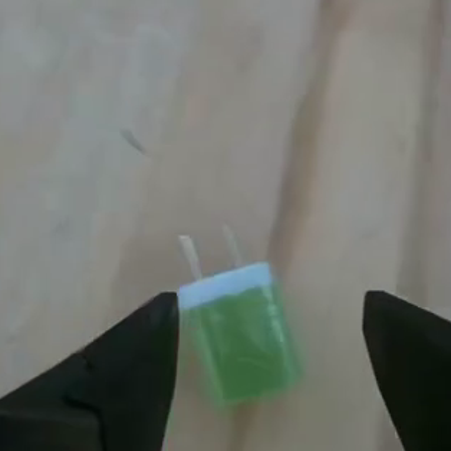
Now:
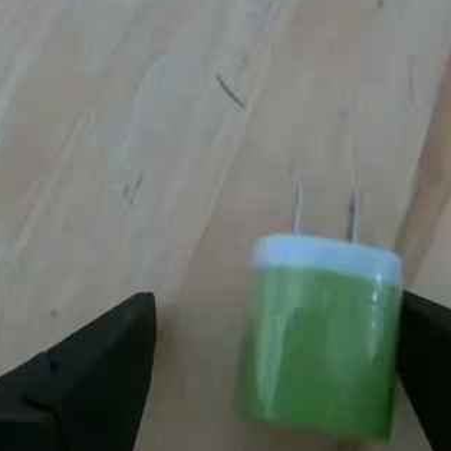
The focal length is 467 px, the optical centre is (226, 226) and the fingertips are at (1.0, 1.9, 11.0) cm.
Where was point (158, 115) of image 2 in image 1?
[77, 165]
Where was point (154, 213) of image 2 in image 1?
[82, 245]
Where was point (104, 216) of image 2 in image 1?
[40, 251]
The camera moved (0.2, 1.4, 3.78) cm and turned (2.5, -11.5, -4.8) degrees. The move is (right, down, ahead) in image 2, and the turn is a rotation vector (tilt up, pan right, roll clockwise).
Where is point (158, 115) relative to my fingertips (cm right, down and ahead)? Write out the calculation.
In image 1: (77, 165)
Lens distortion: small
With the camera's turn undone = (77, 165) rotated by (-2.5, 11.5, 4.8) degrees = (180, 180)
Shift in y = 180 - 115 = 65 px
Pixels from centre = 180 - 226 = -46 px
Depth = (focal length · move down - pixels from centre · move ahead) / shift = (467 · 1.4 - (-46) · 3.78) / 65 = (653.8 - (-173.88)) / 65 = 827.68 / 65 = 12.7 cm
Right of the camera = (x - centre x) · depth / focal length = (158 - 226) · 12.7 / 467 = -1.8 cm
Down from the camera = (y - centre y) · depth / focal length = (115 - 226) · 12.7 / 467 = -3.0 cm
Offset = (right, down, depth) - fingertips = (-1.8, -3.0, 12.7) - (1.0, 1.9, 11.0) = (-2.8, -4.9, 1.7) cm
Between the fingers? no
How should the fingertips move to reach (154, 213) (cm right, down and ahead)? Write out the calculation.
In image 1: (82, 245)
Lens distortion: small
With the camera's turn undone = (82, 245) rotated by (-2.5, 11.5, 4.8) degrees = (178, 256)
Shift in y = 256 - 213 = 43 px
Pixels from centre = 256 - 226 = 30 px
Depth = (focal length · move down - pixels from centre · move ahead) / shift = (467 · 1.4 - 30 · 3.78) / 43 = (653.8 - 113.4) / 43 = 540.4 / 43 = 12.6 cm
Right of the camera = (x - centre x) · depth / focal length = (154 - 226) · 12.6 / 467 = -1.9 cm
Down from the camera = (y - centre y) · depth / focal length = (213 - 226) · 12.6 / 467 = -0.4 cm
Offset = (right, down, depth) - fingertips = (-1.9, -0.4, 12.6) - (1.0, 1.9, 11.0) = (-2.9, -2.3, 1.6) cm
Between the fingers? no
